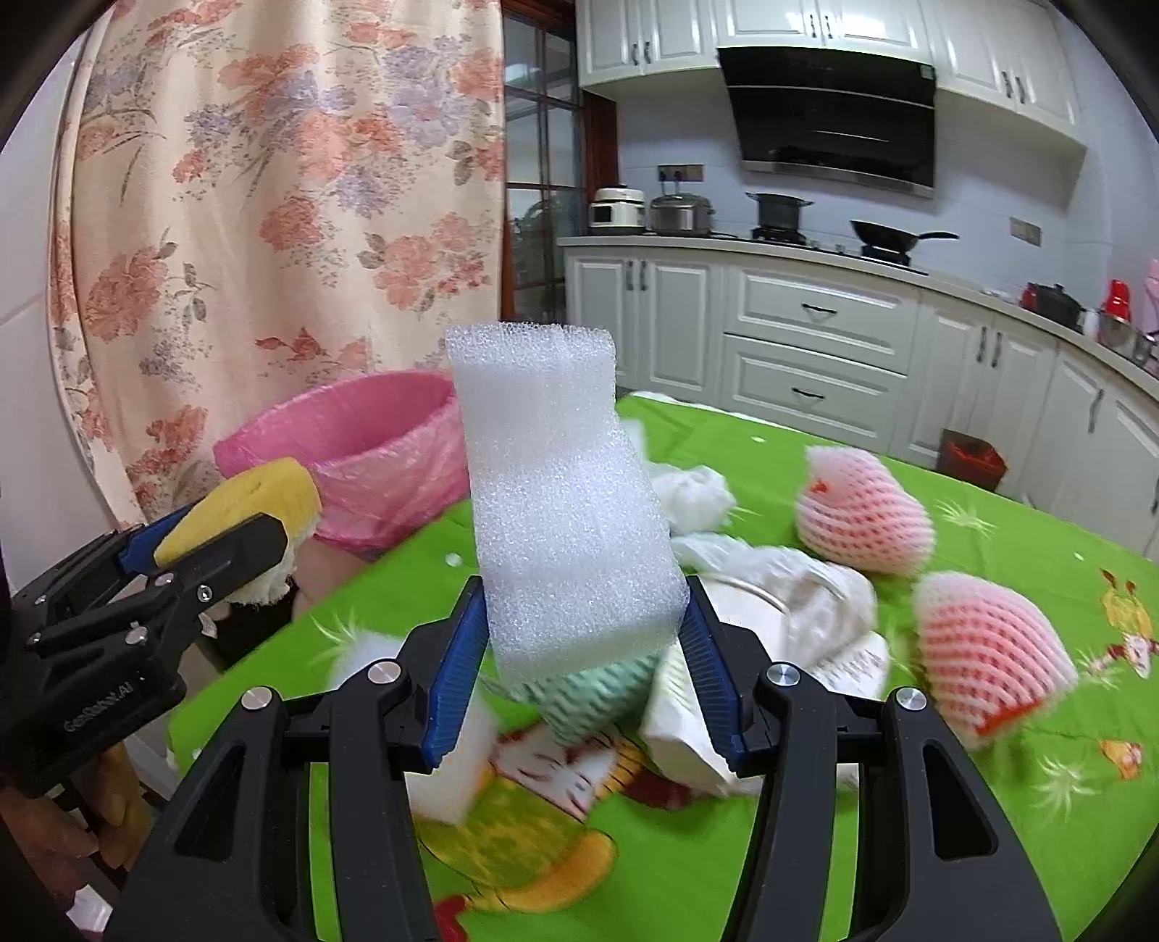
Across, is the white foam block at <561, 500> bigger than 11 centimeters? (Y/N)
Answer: N.
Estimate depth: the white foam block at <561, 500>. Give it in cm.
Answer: 12.0
